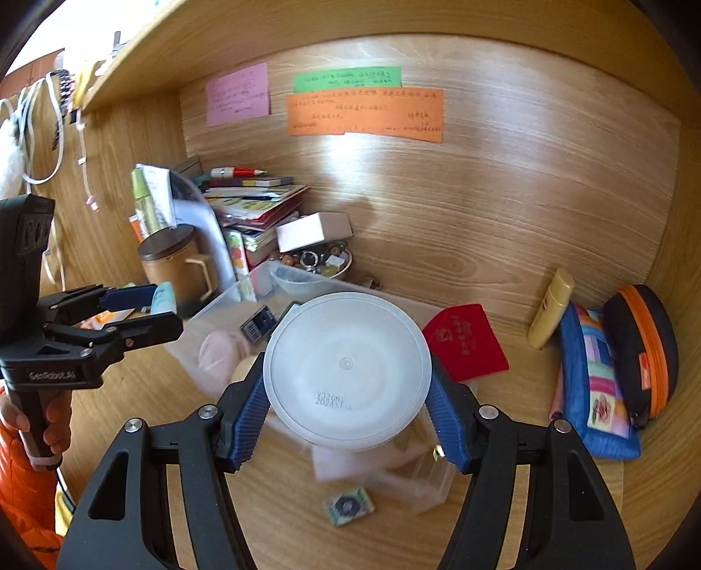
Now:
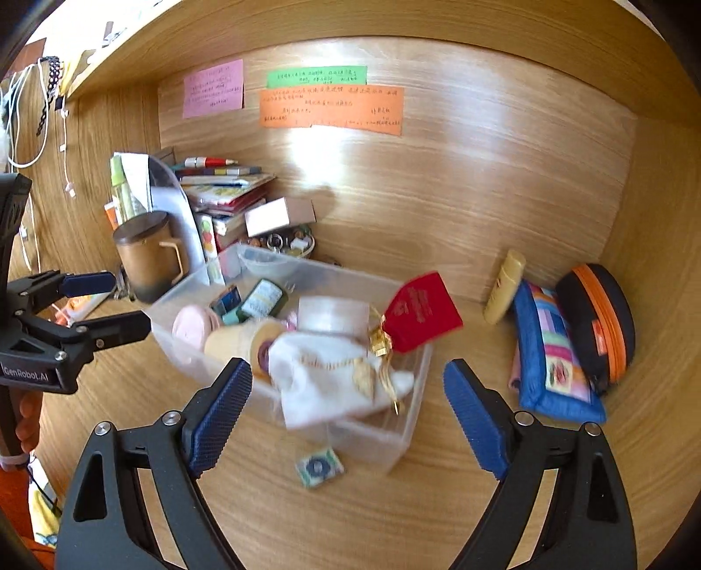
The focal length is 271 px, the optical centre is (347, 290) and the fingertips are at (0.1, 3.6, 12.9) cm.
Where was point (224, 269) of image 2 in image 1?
[256, 286]
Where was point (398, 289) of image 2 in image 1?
[440, 314]
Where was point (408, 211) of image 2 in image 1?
[449, 225]
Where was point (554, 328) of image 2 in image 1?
[600, 357]
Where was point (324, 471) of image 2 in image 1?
[354, 510]
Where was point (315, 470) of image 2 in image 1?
[344, 509]
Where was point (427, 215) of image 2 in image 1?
[469, 230]
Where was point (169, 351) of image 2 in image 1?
[196, 375]
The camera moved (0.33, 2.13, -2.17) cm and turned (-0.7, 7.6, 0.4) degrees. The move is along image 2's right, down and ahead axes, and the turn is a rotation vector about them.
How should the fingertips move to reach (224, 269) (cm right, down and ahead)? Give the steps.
In image 1: (256, 286)
Lens distortion: too large to triangulate
Depth ≈ 31.5 cm
Right of the camera ≈ -15.3 cm
Down from the camera ≈ -2.7 cm
From the fingertips = (right, down, depth) - fingertips = (-15.3, -2.7, 31.5) - (0.1, 3.6, 12.9) = (-15.4, -6.3, 18.6) cm
Is that point where the fingertips would close? no
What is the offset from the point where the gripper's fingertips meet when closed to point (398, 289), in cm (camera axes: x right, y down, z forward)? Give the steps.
In image 1: (440, 314)
Lens distortion: too large to triangulate
Depth ≈ 27.2 cm
Right of the camera = (x - centre x) × depth / focal length = (398 - 347) × 27.2 / 271 = 5.1 cm
Down from the camera = (y - centre y) × depth / focal length = (289 - 290) × 27.2 / 271 = -0.1 cm
From the fingertips = (right, down, depth) - fingertips = (5.1, -0.1, 27.2) - (0.1, 3.6, 12.9) = (5.0, -3.7, 14.3) cm
Is that point where the fingertips would close? no
